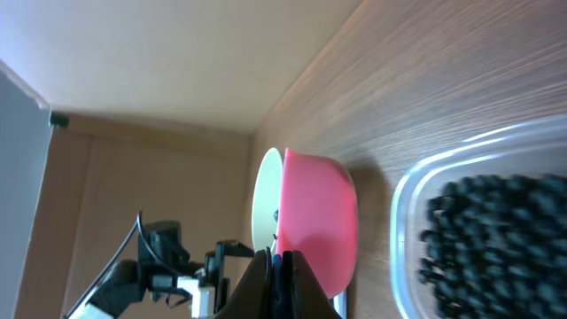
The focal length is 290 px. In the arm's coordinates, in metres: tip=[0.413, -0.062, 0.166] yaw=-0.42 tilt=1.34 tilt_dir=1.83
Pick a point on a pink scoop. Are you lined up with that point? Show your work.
Pink scoop: pixel (317, 221)
Spot straight below the gripper: (552, 273)
Offset right in the picture ≈ -0.013 m
Offset up in the picture ≈ 0.018 m
Picture right, in the arm's axes = (cos(yaw), sin(yaw)) = (cos(-0.42), sin(-0.42)) = (0.913, -0.408)
Picture up, in the arm's axes = (-sin(yaw), cos(yaw)) = (0.408, 0.913)
Move = offset right × picture right + offset up × picture up = -0.013 × (0.913, -0.408) + 0.018 × (0.408, 0.913) = (-0.005, 0.022) m
Goal = tip + move = (0.413, -0.062) + (-0.005, 0.022) = (0.408, -0.040) m
Distance to move = √((-0.005)² + 0.022²) = 0.023 m
Lined up (within 0.02 m)? 0.023 ≥ 0.02, so no
